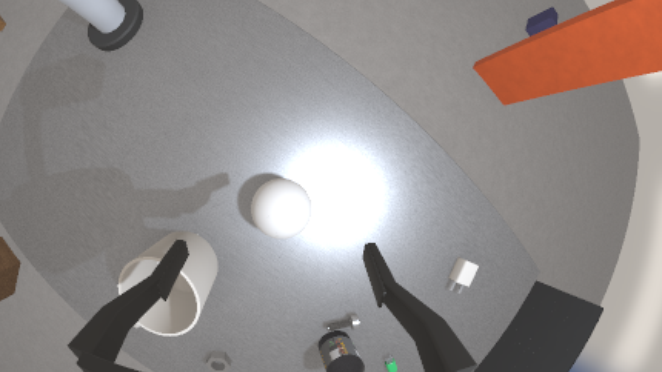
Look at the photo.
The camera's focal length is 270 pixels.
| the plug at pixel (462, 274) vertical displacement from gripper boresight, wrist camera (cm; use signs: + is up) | -18.2 |
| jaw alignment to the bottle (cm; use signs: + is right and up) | (6.8, -22.9) |
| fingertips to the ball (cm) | 13.2 |
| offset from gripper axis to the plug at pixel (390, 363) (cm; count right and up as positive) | (16.4, -32.8) |
